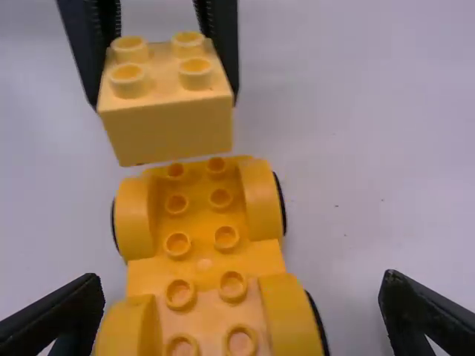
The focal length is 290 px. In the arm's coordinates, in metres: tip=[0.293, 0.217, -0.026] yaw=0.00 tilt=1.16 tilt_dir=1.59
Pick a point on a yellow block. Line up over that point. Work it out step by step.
Yellow block: pixel (166, 130)
Going straight down, the gripper lands at: (240, 288)
Offset right in the image ≈ -0.017 m
Offset up in the image ≈ 0.023 m
Image right, in the arm's axes = (cos(yaw), sin(yaw)) = (cos(0.00), sin(0.00)) = (1.000, 0.000)
Image up, in the arm's axes = (-sin(yaw), cos(yaw)) = (0.000, 1.000)
Move = offset right * image right + offset up * image up = -0.017 * (1.000, 0.000) + 0.023 * (0.000, 1.000) = (-0.017, 0.023) m
Goal = tip + move = (0.293, 0.217) + (-0.017, 0.023) = (0.276, 0.240) m
Length of the move = sqrt((-0.017)^2 + 0.023^2) = 0.029 m
Lined up to begin with (within 0.02 m)? 0.029 >= 0.02, so no
